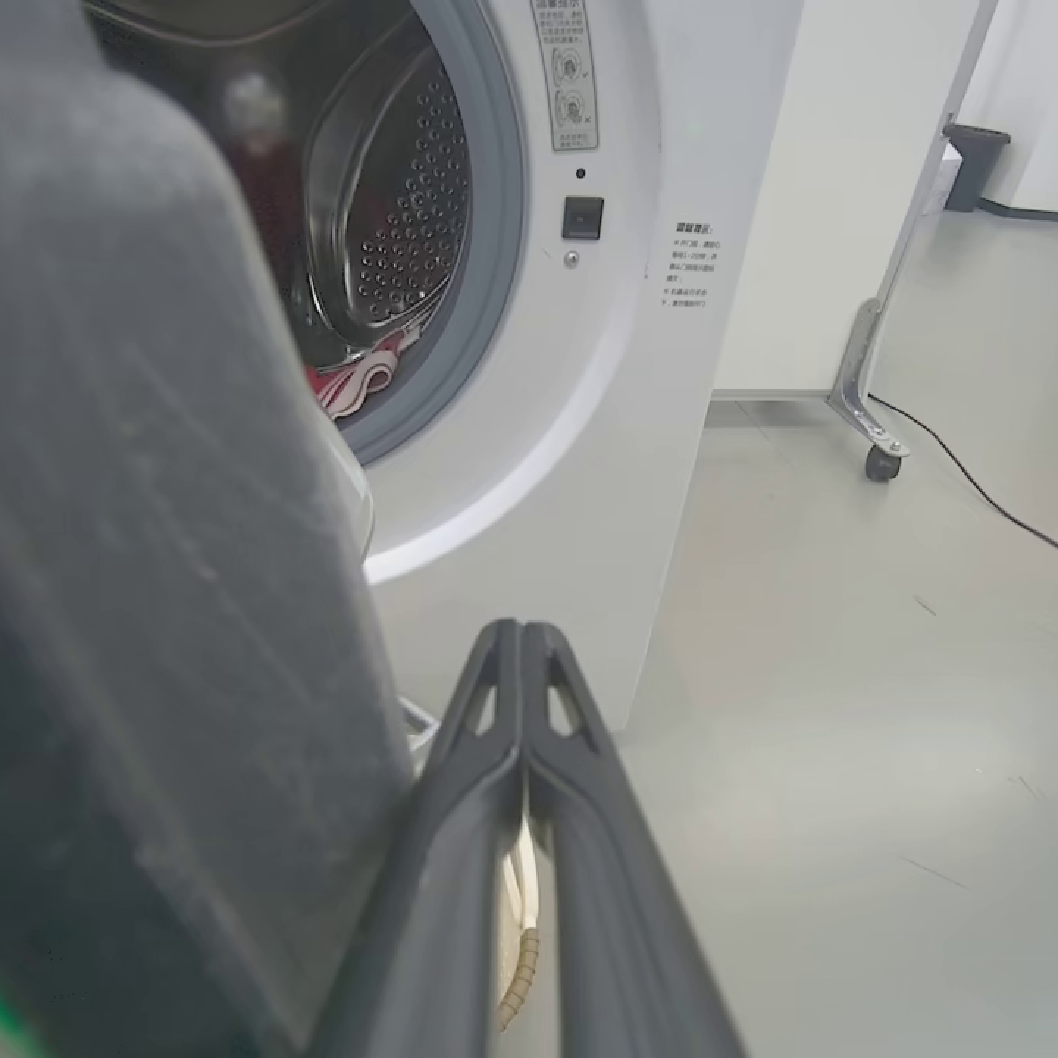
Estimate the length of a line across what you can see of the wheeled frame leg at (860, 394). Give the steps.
Actual size ~ 24.0 cm
Edges: (849, 336), (878, 481)
Apparent size = sqrt((878 - 849)**2 + (481 - 336)**2) = 148 px
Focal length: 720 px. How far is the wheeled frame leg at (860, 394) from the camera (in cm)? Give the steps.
Depth = focal length * actual size / apparent size = 720 * 24.0 / 148 = 116.8 cm
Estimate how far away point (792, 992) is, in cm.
51.7
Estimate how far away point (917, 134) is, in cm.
93.1
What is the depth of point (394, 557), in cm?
49.0
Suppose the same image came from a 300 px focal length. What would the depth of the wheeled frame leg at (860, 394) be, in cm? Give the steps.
Depth = focal length * actual size / apparent size = 300 * 24.0 / 148 = 48.6 cm
